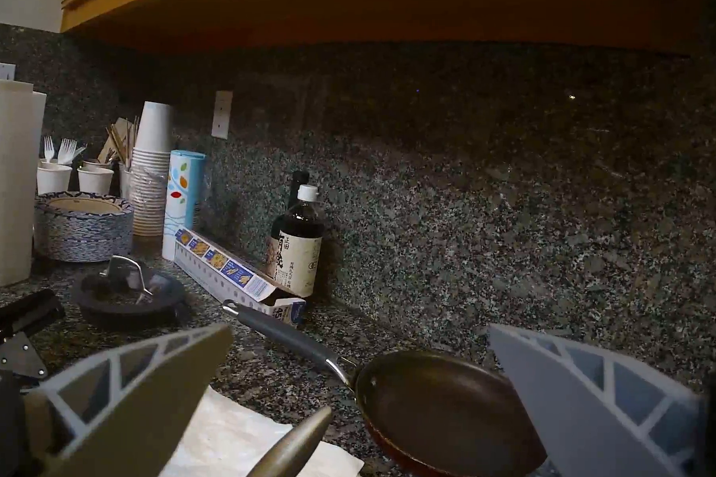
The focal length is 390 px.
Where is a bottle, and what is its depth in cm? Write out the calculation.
Location: (299, 244)
Edge pixels: (279, 236), (321, 244)
Apparent size = √((321 − 279)² + (244 − 236)²) = 43 px
Actual size ≈ 6.6 cm
Distance = focal length × actual size ÷ apparent size = 390 × 6.6 ÷ 43 = 59.9 cm
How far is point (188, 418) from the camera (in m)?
0.09
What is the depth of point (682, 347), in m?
0.38
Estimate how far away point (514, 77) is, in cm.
48.8
